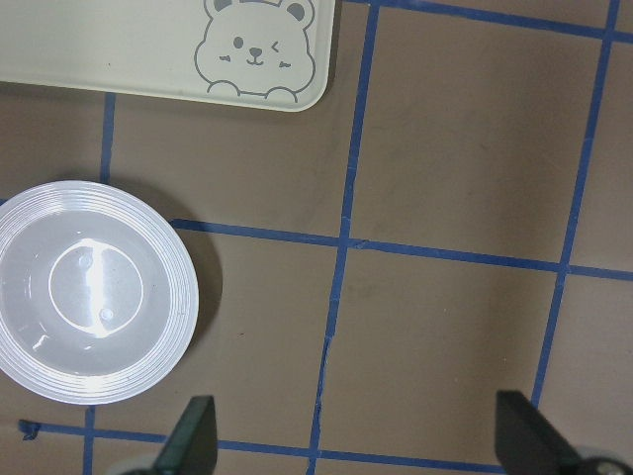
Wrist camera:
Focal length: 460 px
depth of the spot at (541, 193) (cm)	47.7
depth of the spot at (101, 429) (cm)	50.0
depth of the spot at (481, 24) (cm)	44.9
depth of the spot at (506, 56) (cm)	45.5
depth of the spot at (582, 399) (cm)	51.6
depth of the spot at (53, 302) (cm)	46.9
